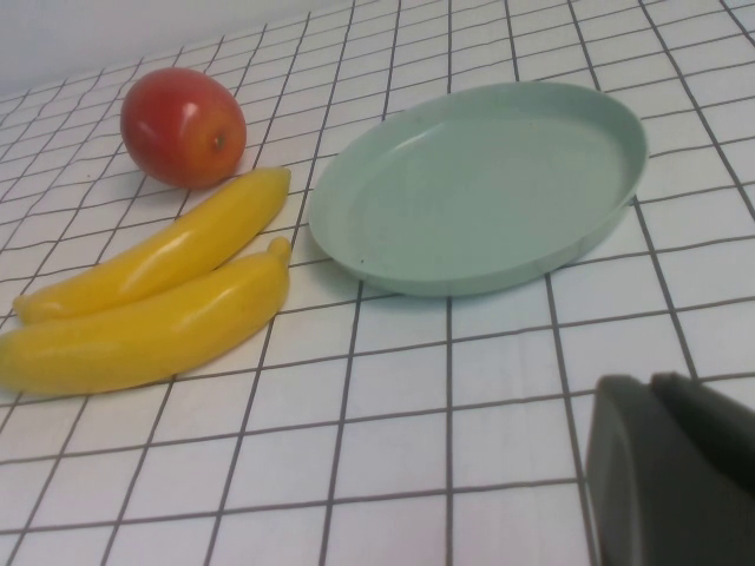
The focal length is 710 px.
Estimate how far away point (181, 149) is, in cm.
46.0
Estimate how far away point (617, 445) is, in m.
0.09
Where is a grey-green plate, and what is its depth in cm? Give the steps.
Location: (484, 188)
Endpoints: (318, 244), (644, 136)
Size in pixels = √((644 - 318)² + (244 - 136)²) = 343 px
Real size ≈ 18.2 cm
Distance = focal length × real size / size in pixels = 710 × 18.2 / 343 = 37.7 cm
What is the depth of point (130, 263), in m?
0.40
